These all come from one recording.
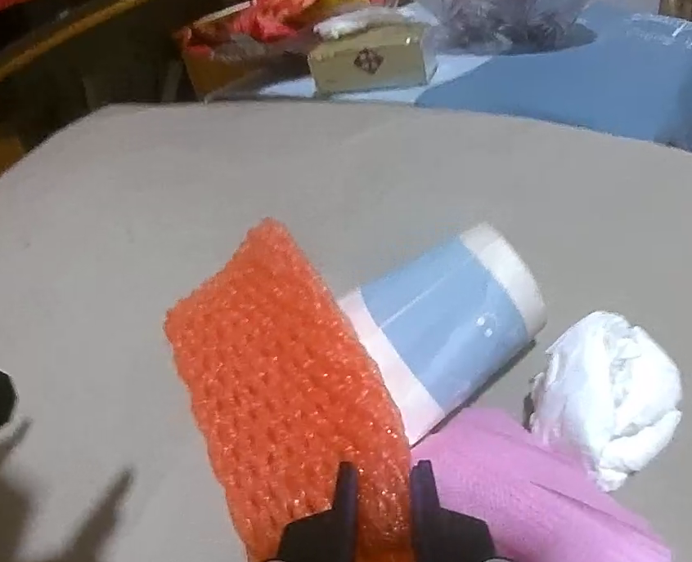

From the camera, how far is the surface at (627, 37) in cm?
Relative to the camera, the surface at (627, 37) sits at a depth of 54.8 centimetres.
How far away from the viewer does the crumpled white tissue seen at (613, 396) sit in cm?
The distance between the camera and the crumpled white tissue seen at (613, 396) comes out to 13.2 centimetres.
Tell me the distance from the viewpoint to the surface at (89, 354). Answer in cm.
The camera is separated from the surface at (89, 354) by 27.6 centimetres.
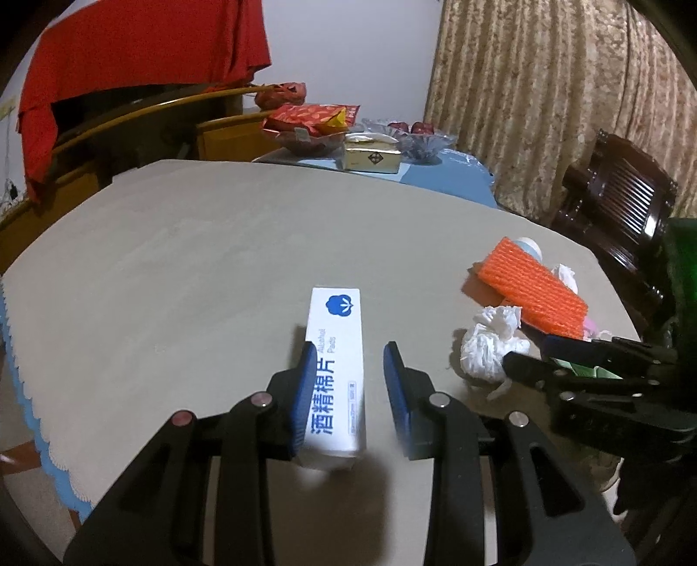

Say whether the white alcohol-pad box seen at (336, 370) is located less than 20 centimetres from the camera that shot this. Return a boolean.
true
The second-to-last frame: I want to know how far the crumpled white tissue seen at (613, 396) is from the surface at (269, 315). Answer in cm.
Taking depth into account, the crumpled white tissue seen at (613, 396) and the surface at (269, 315) are 11.1 centimetres apart.
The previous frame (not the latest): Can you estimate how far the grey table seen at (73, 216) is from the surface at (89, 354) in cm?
The real-world distance between the surface at (89, 354) and the grey table seen at (73, 216) is approximately 25.7 centimetres.
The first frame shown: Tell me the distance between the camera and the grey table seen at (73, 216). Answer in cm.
Along the camera's viewing axis, the grey table seen at (73, 216) is 46.8 centimetres out.
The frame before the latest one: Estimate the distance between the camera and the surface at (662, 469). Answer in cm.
In camera coordinates, the surface at (662, 469) has a depth of 14.2 centimetres.
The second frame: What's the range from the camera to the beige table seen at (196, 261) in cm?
The picture puts the beige table seen at (196, 261) at a depth of 26.9 centimetres.
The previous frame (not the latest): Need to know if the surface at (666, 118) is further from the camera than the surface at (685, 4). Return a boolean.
false
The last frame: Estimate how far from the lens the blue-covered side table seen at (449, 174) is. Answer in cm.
The camera is separated from the blue-covered side table seen at (449, 174) by 60.7 centimetres.
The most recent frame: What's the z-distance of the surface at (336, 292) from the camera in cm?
The camera sees the surface at (336, 292) at a depth of 16.2 centimetres.
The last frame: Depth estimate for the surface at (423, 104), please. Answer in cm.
The surface at (423, 104) sits 204.6 centimetres from the camera.
